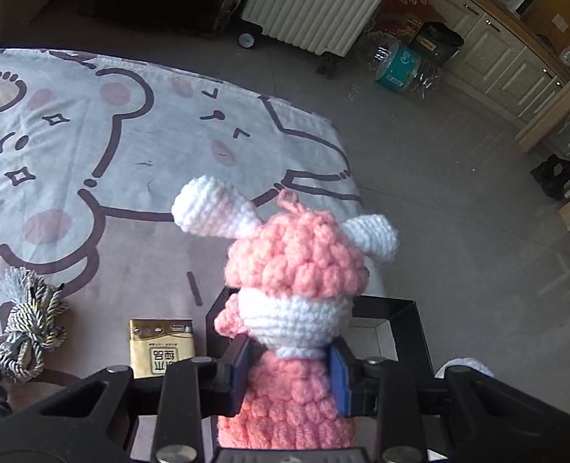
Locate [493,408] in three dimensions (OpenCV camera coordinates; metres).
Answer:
(0.051, 0.042, 0.076)

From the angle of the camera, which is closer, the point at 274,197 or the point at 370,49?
the point at 274,197

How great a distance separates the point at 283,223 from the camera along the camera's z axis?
14.2 centimetres

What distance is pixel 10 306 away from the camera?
0.266 meters

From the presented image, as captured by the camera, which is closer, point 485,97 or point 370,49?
point 370,49

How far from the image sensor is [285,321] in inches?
5.13

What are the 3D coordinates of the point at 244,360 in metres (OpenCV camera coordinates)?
(-0.014, 0.044, 0.126)

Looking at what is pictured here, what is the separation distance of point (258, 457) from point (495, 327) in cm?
94.2

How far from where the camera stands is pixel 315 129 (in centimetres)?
60.3

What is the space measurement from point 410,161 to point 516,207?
0.576 m

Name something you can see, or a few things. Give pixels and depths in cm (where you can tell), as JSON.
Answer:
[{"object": "bear-print cloth", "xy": [85, 147], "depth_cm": 39.9}, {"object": "grey rope knot", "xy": [26, 324]}, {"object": "yellow tissue pack", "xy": [160, 347], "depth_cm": 28.6}, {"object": "black open box", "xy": [414, 332], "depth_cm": 36.6}]

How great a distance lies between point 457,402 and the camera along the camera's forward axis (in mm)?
76

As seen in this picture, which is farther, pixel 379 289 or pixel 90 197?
pixel 379 289

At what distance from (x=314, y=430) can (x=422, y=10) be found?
1.576 metres

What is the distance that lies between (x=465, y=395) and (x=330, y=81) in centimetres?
119.5

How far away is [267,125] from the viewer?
559mm

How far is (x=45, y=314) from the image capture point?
9.97 inches

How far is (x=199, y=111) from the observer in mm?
518
